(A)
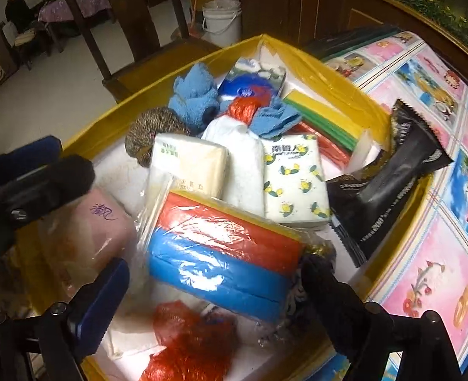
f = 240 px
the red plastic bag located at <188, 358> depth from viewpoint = 10.8 centimetres.
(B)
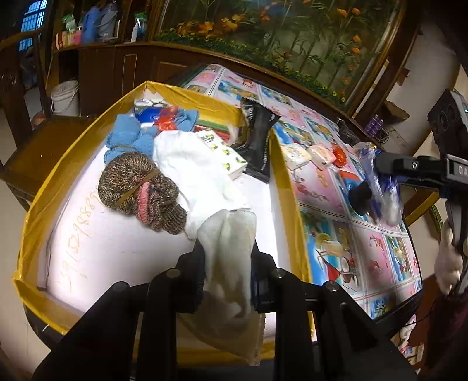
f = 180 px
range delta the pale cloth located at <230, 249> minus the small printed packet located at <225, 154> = -10.7 centimetres.
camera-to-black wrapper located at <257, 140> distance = 23.7 centimetres.
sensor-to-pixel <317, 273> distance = 18.3 centimetres.
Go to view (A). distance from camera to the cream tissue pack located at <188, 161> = 14.2 centimetres.
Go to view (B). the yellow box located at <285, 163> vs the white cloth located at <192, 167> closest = The white cloth.
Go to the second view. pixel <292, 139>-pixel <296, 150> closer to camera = Pixel <296, 150>.
